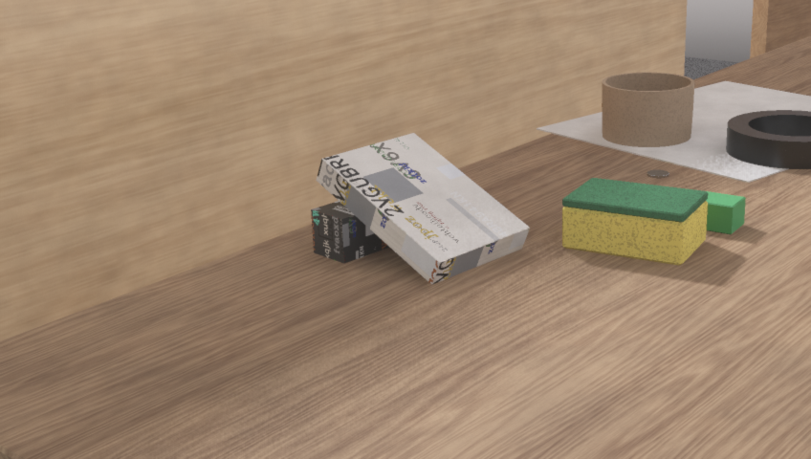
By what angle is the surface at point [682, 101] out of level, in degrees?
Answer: 89
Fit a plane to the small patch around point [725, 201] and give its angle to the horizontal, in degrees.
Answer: 2
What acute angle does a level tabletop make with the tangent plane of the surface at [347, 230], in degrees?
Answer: 90
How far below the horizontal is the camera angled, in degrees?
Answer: 19
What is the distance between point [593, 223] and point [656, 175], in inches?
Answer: 7.6
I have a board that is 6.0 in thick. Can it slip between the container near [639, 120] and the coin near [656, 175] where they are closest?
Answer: no
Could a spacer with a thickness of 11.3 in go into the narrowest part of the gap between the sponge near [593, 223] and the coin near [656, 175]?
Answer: no
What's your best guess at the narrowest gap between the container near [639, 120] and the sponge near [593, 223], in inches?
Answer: 8.6
